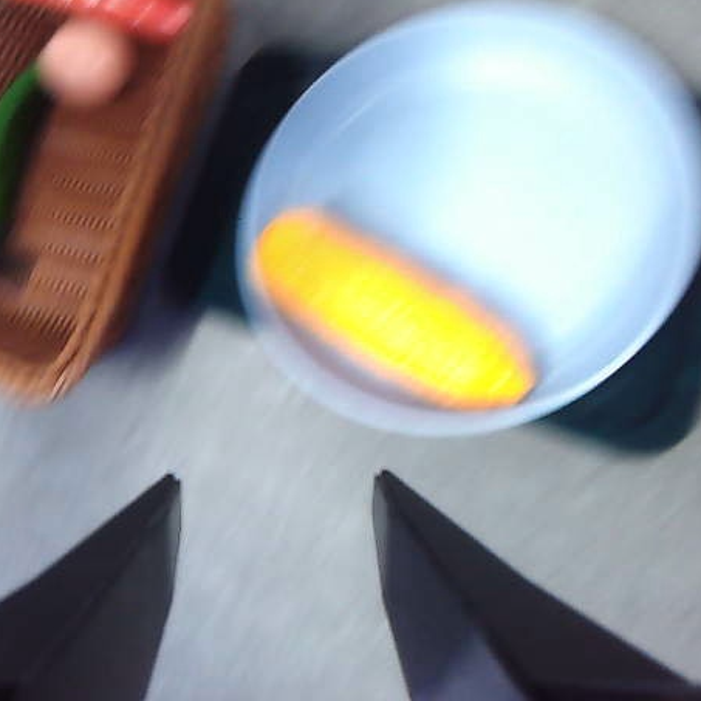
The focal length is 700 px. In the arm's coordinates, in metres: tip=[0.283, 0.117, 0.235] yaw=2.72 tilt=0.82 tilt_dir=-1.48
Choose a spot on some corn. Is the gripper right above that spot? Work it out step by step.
Corn: pixel (375, 305)
Spot straight below the gripper: (498, 537)
Offset right in the picture ≈ -0.034 m
Offset up in the picture ≈ 0.093 m
Picture right, in the arm's axes = (cos(yaw), sin(yaw)) = (cos(2.72), sin(2.72)) = (-0.912, 0.409)
Picture up, in the arm's axes = (-sin(yaw), cos(yaw)) = (-0.409, -0.912)
Move = offset right × picture right + offset up × picture up = -0.034 × (-0.912, 0.409) + 0.093 × (-0.409, -0.912) = (-0.007, -0.099) m
New position = tip + move = (0.283, 0.117) + (-0.007, -0.099) = (0.276, 0.018) m
Length of the move = √((-0.007)² + (-0.099)²) = 0.099 m
Lined up (within 0.02 m)? 0.099 ≥ 0.02, so no
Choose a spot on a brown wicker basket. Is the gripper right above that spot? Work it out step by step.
Brown wicker basket: pixel (102, 167)
Spot straight below the gripper: (498, 537)
Offset right in the picture ≈ -0.209 m
Offset up in the picture ≈ 0.213 m
Picture right, in the arm's axes = (cos(yaw), sin(yaw)) = (cos(2.72), sin(2.72)) = (-0.912, 0.409)
Picture up, in the arm's axes = (-sin(yaw), cos(yaw)) = (-0.409, -0.912)
Move = offset right × picture right + offset up × picture up = -0.209 × (-0.912, 0.409) + 0.213 × (-0.409, -0.912) = (0.103, -0.280) m
New position = tip + move = (0.283, 0.117) + (0.103, -0.280) = (0.386, -0.163) m
Length of the move = √(0.103² + (-0.280)²) = 0.298 m
Lined up (within 0.02 m)? 0.298 ≥ 0.02, so no
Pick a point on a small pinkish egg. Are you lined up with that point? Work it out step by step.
Small pinkish egg: pixel (88, 59)
Spot straight below the gripper: (498, 537)
Offset right in the picture ≈ -0.194 m
Offset up in the picture ≈ 0.262 m
Picture right, in the arm's axes = (cos(yaw), sin(yaw)) = (cos(2.72), sin(2.72)) = (-0.912, 0.409)
Picture up, in the arm's axes = (-sin(yaw), cos(yaw)) = (-0.409, -0.912)
Move = offset right × picture right + offset up × picture up = -0.194 × (-0.912, 0.409) + 0.262 × (-0.409, -0.912) = (0.070, -0.318) m
New position = tip + move = (0.283, 0.117) + (0.070, -0.318) = (0.353, -0.201) m
Length of the move = √(0.070² + (-0.318)²) = 0.326 m
Lined up (within 0.02 m)? 0.326 ≥ 0.02, so no
